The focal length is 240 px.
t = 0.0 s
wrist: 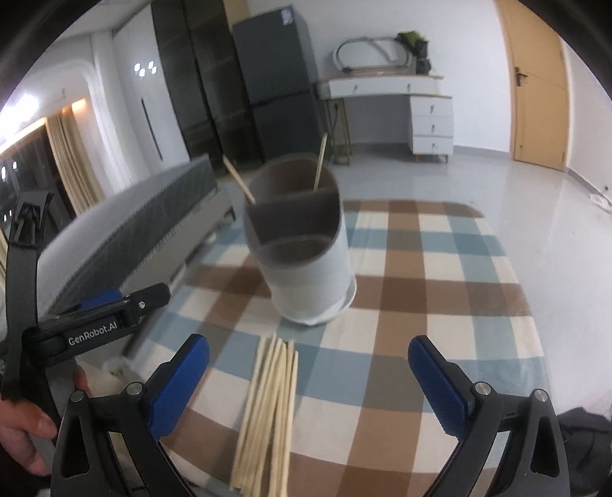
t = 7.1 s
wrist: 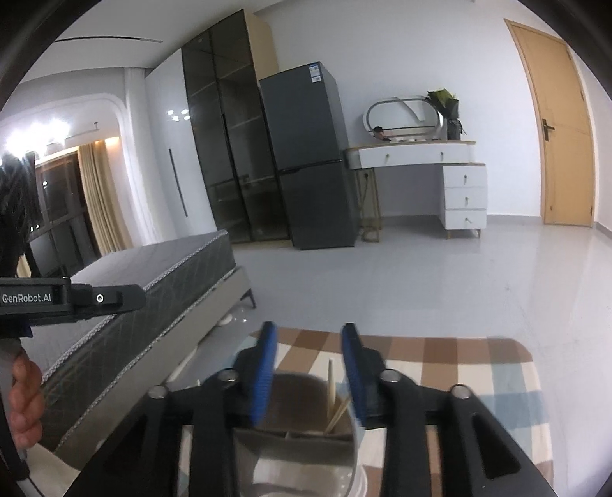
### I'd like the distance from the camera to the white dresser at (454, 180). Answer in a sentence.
It's about 53.9 inches away.

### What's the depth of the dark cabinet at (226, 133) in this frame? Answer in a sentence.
It's about 71.8 inches away.

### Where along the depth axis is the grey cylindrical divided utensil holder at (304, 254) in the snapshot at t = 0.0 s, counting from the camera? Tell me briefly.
Estimated at 9.7 inches.

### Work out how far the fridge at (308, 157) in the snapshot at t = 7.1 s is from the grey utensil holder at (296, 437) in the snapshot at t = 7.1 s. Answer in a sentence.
It comes to 65.2 inches.

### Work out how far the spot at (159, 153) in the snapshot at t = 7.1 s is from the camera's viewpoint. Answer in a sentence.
The camera is 84.6 inches from the spot at (159, 153) in the snapshot at t = 7.1 s.

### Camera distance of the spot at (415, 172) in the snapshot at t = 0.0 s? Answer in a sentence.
The depth is 60.8 inches.

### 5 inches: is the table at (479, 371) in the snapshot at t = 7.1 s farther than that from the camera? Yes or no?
Yes

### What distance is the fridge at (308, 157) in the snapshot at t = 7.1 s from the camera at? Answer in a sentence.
I'd estimate 62.9 inches.

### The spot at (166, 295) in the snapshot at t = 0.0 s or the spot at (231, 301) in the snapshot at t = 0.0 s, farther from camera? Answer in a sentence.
That would be the spot at (231, 301) in the snapshot at t = 0.0 s.

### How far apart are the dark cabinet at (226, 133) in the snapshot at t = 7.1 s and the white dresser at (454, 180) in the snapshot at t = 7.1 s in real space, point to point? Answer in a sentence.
It's about 71.9 inches.

